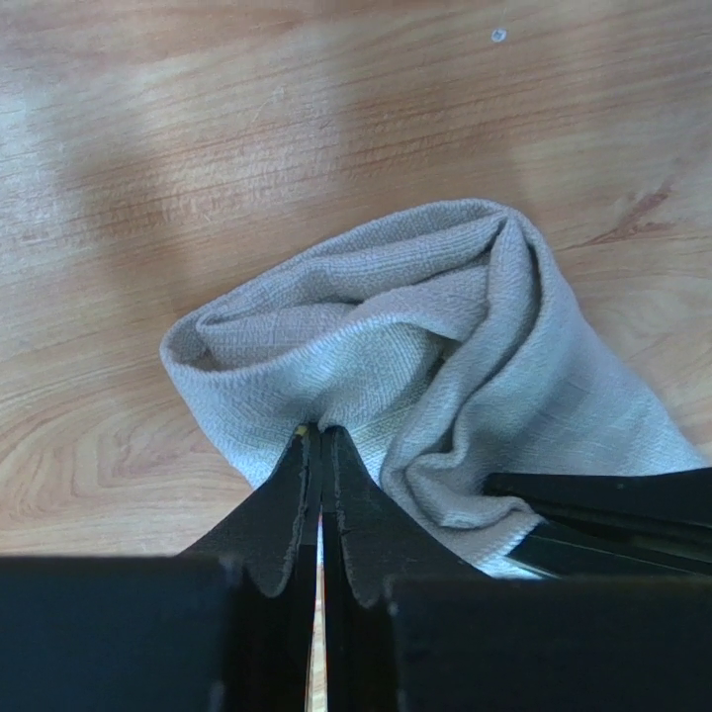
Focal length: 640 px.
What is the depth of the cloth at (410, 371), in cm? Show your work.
Physical size ≈ 7.5 cm
Opposite edges: (336, 237), (509, 549)
Apparent size = sqrt((509 - 336)^2 + (549 - 237)^2) = 357 px
Depth = focal length * physical size / apparent size = 640 * 7.5 / 357 = 13.4 cm
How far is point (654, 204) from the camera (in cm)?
16.0
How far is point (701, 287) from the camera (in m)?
0.18
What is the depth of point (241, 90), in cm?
12.5
